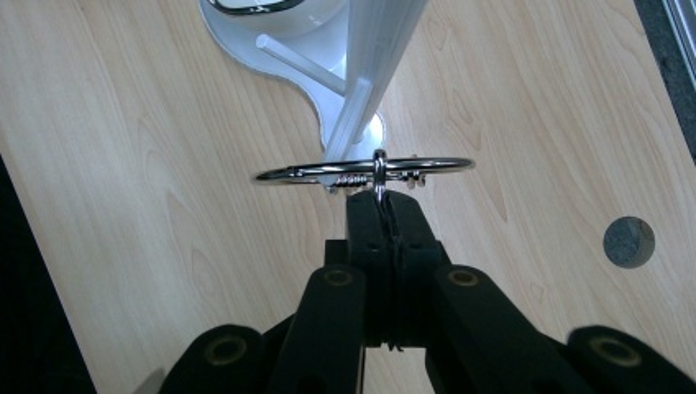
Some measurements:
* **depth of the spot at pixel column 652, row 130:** 337 millimeters.
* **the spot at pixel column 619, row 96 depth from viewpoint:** 336 millimeters.
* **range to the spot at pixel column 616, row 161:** 336 millimeters.
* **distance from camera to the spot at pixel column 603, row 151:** 335 millimeters.
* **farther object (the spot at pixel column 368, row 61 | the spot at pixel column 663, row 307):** The spot at pixel column 663, row 307.
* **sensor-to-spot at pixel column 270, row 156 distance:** 325 millimeters.
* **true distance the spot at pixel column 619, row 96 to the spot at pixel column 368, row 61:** 337 millimeters.
